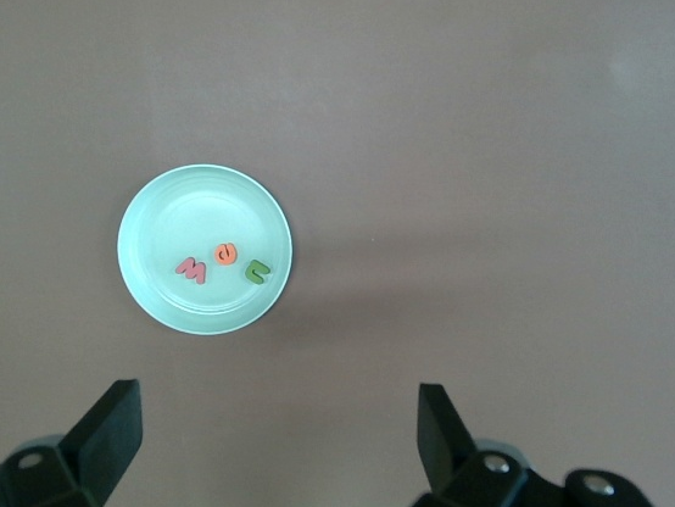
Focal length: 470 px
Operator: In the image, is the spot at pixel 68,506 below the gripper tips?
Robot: yes
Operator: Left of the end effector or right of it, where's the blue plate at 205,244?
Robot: left
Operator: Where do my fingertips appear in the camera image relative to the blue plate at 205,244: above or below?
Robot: below
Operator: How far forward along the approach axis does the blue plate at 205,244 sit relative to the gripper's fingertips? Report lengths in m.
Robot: 0.398
